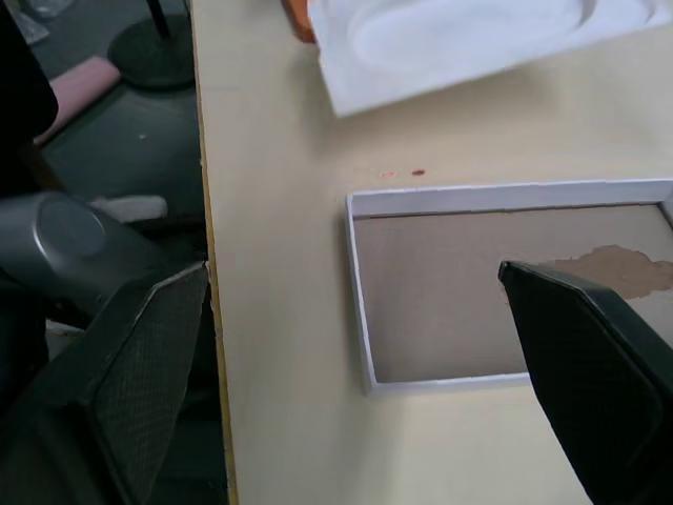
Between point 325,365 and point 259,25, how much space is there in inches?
11.23

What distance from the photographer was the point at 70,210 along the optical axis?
1.168ft

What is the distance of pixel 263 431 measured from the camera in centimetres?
17.9

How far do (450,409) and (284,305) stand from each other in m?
0.09

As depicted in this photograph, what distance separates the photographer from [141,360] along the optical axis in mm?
64

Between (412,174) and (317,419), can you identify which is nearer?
(317,419)

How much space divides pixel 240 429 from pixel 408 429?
72mm

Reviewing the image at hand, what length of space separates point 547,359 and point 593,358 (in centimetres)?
1.4

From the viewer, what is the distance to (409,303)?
20.5 centimetres

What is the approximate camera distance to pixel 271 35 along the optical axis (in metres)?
0.33

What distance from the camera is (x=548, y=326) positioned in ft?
0.26

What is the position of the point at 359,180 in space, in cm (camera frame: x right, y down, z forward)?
(1.7, -4.3, 25.2)

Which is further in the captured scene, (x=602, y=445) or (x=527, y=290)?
(x=527, y=290)

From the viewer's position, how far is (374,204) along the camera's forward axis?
22.5 cm

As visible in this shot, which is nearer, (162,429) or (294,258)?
(162,429)

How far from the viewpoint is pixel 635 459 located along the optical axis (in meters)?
0.06

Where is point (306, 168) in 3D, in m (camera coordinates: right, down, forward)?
(-0.015, -0.051, 0.258)

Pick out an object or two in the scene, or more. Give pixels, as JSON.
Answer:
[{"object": "box", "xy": [494, 284]}]
